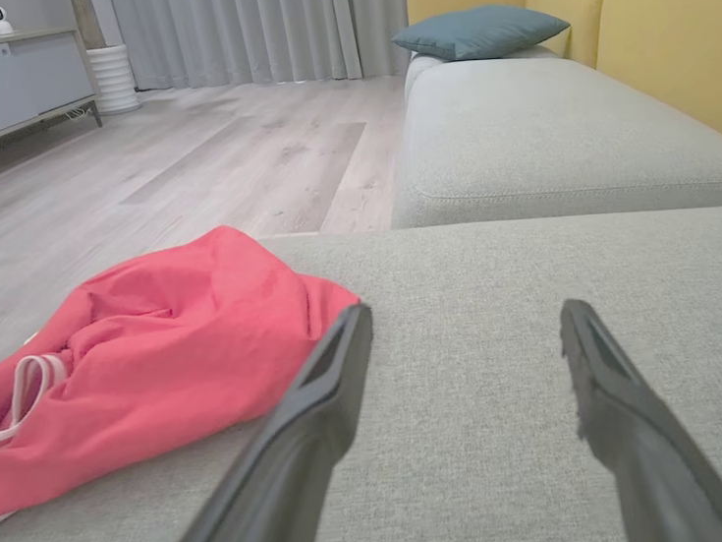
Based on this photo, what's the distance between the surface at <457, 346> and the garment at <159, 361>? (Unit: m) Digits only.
0.164
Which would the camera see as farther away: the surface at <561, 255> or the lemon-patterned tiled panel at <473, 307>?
Not in frame
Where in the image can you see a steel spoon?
Not found
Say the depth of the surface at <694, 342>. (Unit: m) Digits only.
0.256
